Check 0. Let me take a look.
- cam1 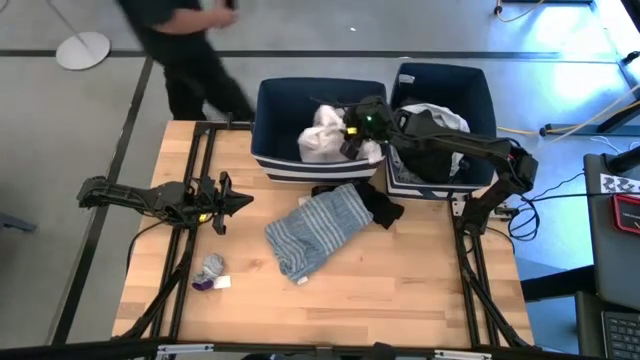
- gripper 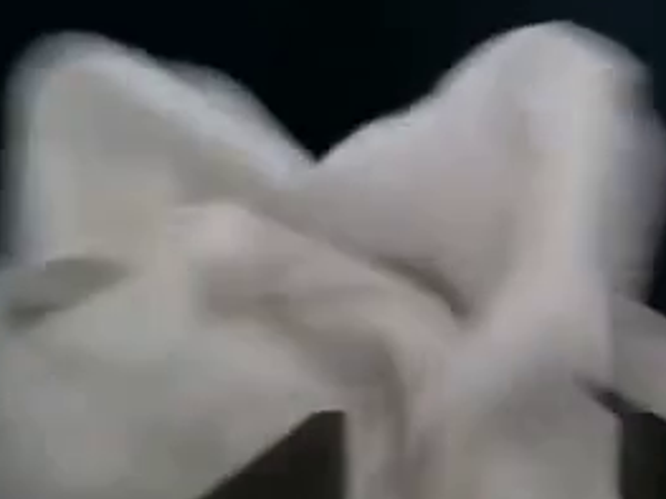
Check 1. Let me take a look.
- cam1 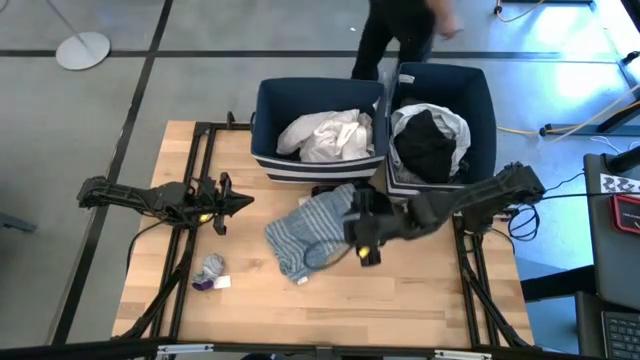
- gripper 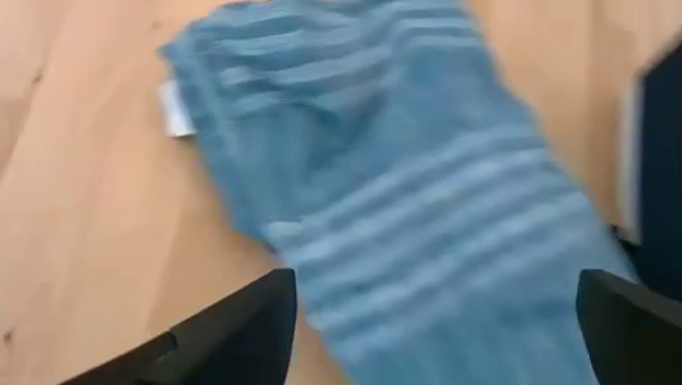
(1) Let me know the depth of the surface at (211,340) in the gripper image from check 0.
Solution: The distance between the lens and the surface at (211,340) in the gripper image from check 0 is 5.6 in.
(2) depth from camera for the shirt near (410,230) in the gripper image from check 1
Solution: The distance from the camera to the shirt near (410,230) in the gripper image from check 1 is 11.1 in.
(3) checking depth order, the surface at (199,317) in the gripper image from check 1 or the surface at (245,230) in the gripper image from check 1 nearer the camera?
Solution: Of the surface at (199,317) in the gripper image from check 1 and the surface at (245,230) in the gripper image from check 1, the camera is closer to the surface at (199,317) in the gripper image from check 1.
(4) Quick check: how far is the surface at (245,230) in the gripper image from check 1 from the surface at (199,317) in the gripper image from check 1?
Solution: The real-world distance between the surface at (245,230) in the gripper image from check 1 and the surface at (199,317) in the gripper image from check 1 is approximately 8.4 in.
